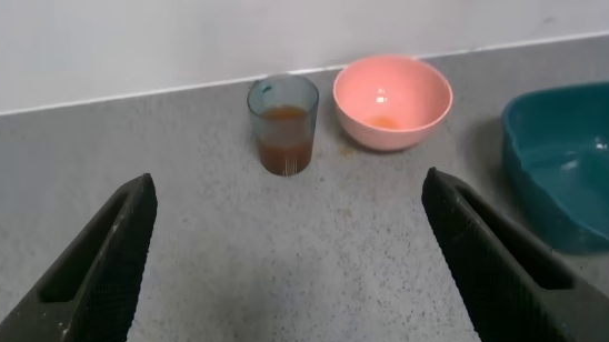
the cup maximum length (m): 0.127
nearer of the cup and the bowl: cup
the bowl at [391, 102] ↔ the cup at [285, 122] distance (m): 0.215
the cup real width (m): 0.076
